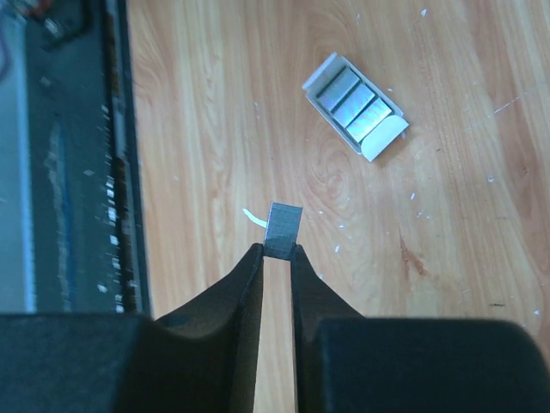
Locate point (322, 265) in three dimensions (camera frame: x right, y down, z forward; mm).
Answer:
(30, 37, 230)

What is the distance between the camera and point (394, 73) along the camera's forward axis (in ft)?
0.71

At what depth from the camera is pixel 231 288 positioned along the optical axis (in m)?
0.10

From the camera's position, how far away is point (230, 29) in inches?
11.03

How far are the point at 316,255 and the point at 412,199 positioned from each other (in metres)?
0.07

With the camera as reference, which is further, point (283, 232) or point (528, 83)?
point (528, 83)

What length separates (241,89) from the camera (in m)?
0.27

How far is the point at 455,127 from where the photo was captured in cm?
19.7

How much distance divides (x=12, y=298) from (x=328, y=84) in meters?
0.39

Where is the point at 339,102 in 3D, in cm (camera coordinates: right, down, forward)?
(3.9, -6.3, 22.4)

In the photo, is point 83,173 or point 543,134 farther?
point 83,173

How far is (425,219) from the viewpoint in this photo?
202 millimetres

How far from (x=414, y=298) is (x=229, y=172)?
0.492 ft

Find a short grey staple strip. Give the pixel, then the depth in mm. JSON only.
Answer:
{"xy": [283, 231], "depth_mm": 146}

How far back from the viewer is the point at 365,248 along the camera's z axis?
0.22 meters

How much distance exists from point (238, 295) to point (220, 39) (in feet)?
0.81

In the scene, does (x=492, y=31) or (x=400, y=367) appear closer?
(x=400, y=367)

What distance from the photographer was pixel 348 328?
0.03 metres

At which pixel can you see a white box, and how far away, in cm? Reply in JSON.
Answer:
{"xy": [355, 106], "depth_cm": 21.9}
